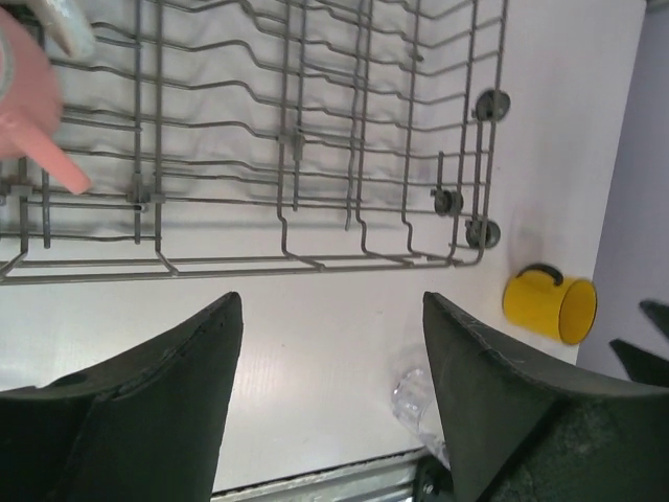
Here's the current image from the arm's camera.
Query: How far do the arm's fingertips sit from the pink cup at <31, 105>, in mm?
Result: 184mm from the fingertips.
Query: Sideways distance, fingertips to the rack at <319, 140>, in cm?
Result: My estimate is 1.3cm to the left.
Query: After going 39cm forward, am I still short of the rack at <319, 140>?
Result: No.
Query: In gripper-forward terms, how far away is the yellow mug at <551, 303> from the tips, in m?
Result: Roughly 0.188m ahead of the tips.
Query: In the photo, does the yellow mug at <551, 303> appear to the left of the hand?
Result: No.
